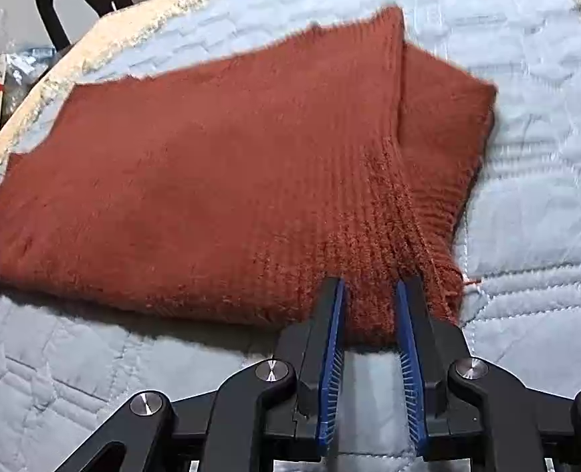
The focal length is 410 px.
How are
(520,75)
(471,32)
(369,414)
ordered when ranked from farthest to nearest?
(471,32), (520,75), (369,414)

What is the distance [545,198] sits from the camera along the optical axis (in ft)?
0.44

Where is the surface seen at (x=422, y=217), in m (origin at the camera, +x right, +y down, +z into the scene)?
(0.045, -0.006, 0.137)

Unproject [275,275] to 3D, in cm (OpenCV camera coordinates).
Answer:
(-0.5, 1.4, 14.2)

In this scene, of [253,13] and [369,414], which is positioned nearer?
[369,414]

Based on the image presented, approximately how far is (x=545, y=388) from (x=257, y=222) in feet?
0.38

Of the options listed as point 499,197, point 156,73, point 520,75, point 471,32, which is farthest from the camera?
point 156,73

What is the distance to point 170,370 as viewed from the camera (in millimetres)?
155

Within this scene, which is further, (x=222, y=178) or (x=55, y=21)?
(x=55, y=21)

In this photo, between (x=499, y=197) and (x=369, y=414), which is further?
(x=499, y=197)

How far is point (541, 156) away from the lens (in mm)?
146

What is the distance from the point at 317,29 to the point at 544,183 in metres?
0.18

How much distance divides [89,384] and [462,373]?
16.3 cm

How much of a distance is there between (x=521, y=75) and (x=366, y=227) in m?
0.13

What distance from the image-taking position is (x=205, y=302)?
0.15 m

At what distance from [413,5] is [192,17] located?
27.4 centimetres

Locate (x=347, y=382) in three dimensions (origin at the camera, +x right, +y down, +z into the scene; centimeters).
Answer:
(1.7, 4.8, 12.8)

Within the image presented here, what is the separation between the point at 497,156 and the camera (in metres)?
0.16

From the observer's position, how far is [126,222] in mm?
188

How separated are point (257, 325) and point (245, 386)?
0.07 metres

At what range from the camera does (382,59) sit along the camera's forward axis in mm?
193

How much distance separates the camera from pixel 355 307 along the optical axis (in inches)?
5.07

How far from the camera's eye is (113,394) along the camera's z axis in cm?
15.9
